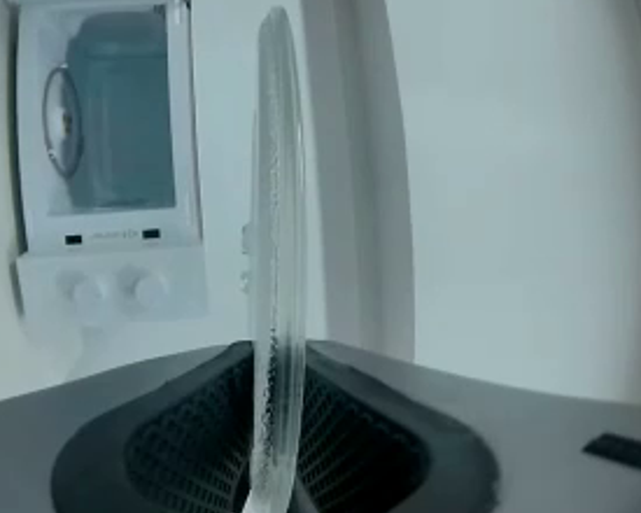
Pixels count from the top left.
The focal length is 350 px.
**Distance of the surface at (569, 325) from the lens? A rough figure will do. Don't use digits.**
one hundred fifteen centimetres

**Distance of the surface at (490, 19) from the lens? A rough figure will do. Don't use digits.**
eighty-four centimetres

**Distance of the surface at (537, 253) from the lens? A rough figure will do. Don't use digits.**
one hundred one centimetres

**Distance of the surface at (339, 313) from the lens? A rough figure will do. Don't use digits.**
ninety-four centimetres

